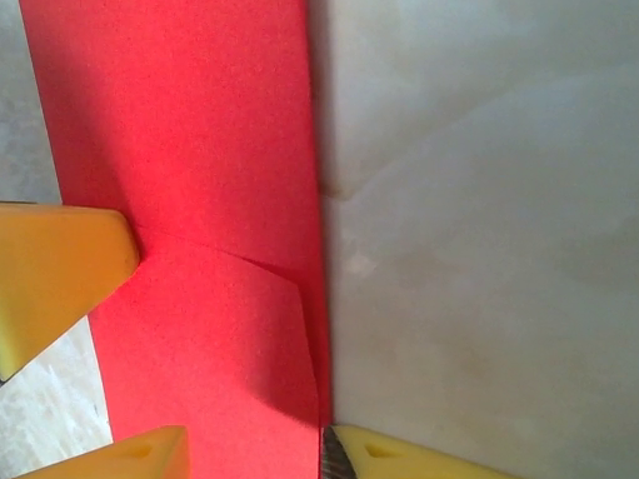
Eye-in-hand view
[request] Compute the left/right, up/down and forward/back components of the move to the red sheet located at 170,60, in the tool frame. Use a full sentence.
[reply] In the gripper's own frame, the offset from the fingertips to the red sheet located at 170,60 is 1.7 centimeters left, 6.7 centimeters up and 3.1 centimeters forward.
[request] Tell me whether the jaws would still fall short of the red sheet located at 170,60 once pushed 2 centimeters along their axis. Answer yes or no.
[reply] yes
